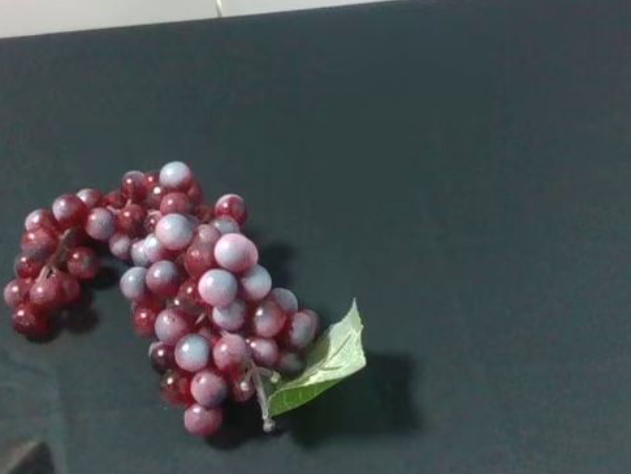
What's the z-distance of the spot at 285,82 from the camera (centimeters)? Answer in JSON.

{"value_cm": 59.9}

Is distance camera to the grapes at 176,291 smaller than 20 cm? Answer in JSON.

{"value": false}

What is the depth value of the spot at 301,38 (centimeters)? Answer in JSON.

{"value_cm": 63.5}

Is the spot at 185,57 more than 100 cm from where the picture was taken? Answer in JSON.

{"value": false}

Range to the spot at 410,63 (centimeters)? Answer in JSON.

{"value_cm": 60.2}

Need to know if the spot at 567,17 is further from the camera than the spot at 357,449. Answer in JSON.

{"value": true}

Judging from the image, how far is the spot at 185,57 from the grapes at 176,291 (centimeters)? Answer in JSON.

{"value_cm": 27.8}

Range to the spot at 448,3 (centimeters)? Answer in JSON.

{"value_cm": 64.7}

